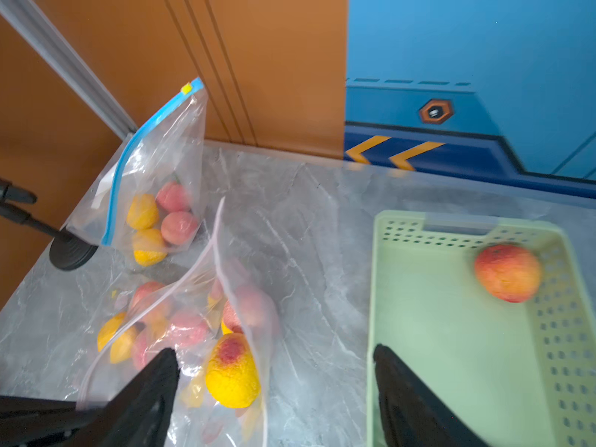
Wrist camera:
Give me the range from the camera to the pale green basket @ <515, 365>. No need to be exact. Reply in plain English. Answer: It's about 31 cm away.
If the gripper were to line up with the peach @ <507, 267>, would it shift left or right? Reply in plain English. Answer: For the peach @ <507, 267>, it's right.
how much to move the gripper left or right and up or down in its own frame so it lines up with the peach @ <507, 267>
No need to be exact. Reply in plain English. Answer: It's 28 cm right and 10 cm down in the gripper's frame.
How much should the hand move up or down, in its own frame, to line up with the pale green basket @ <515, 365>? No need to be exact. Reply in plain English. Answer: Go 20 cm down.
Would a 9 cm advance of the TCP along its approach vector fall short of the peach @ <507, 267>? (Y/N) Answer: Y.
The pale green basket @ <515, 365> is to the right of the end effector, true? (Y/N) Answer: Y.
